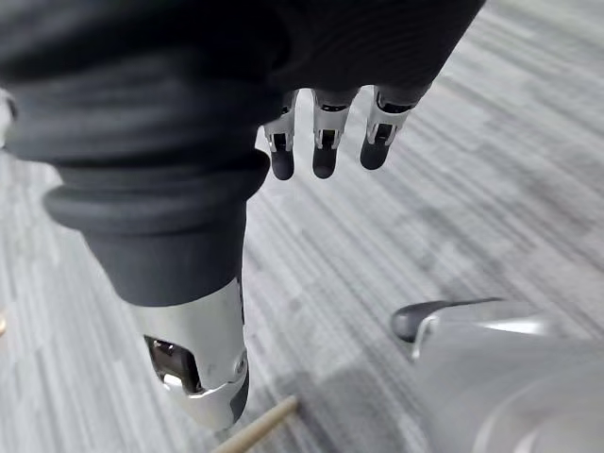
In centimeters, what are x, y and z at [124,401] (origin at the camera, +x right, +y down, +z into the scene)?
(-42.1, 40.9, 70.3)

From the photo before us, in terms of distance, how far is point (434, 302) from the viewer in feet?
1.665

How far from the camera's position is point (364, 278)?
56.4cm

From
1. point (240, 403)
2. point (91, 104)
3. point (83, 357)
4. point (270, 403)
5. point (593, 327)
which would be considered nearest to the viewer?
point (91, 104)

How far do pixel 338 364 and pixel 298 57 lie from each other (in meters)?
0.563

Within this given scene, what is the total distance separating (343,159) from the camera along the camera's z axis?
2.151 ft

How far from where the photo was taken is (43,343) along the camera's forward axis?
885 mm

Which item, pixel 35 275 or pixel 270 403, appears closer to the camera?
pixel 270 403

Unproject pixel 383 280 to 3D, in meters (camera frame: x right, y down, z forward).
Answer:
(0.172, 0.085, 0.550)

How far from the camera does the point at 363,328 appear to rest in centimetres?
53.8

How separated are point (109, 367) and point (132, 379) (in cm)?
9.4

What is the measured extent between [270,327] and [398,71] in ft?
1.948

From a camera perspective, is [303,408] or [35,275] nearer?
[303,408]

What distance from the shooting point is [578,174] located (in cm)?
48.8

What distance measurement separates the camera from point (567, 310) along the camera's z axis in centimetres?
44.3

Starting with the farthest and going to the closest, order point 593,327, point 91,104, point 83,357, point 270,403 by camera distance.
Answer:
point 83,357
point 270,403
point 593,327
point 91,104

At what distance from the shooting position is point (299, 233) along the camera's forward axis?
2.113ft

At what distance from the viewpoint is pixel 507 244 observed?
1.634ft

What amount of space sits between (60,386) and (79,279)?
0.308 metres

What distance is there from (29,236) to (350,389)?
1.277 metres

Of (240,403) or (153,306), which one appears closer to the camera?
(153,306)

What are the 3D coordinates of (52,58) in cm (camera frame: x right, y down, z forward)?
(-2.8, -2.0, 3.2)

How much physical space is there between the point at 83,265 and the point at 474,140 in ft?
3.692
